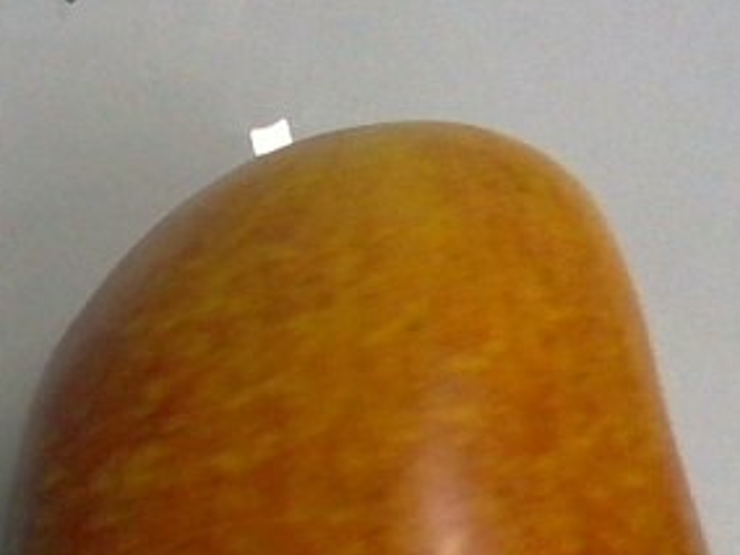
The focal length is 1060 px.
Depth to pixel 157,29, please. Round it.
Estimated at 14 cm.
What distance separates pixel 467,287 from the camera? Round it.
Somewhere near 7 cm.
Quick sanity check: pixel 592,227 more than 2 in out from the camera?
Yes.
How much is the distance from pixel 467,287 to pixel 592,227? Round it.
Approximately 2 cm.
